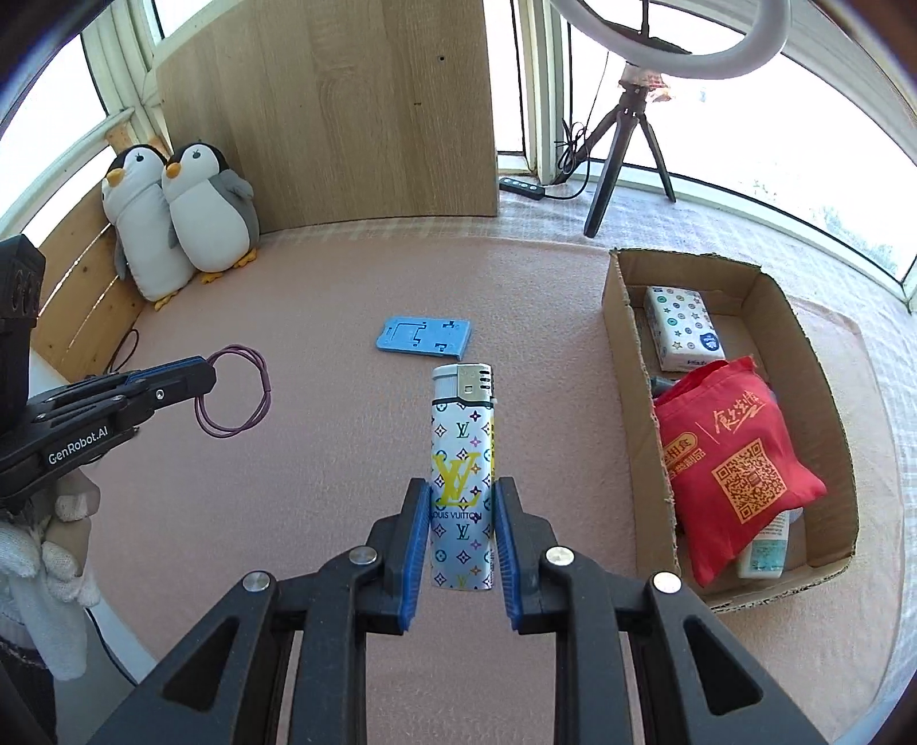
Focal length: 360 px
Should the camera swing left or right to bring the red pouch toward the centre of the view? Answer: right
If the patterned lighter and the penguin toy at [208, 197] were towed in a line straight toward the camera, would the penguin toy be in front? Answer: no
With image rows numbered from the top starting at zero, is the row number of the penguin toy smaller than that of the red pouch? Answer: yes
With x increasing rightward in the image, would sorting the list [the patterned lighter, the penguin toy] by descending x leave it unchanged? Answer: yes
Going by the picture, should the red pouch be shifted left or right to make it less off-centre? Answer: left
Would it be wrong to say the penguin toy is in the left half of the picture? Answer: no
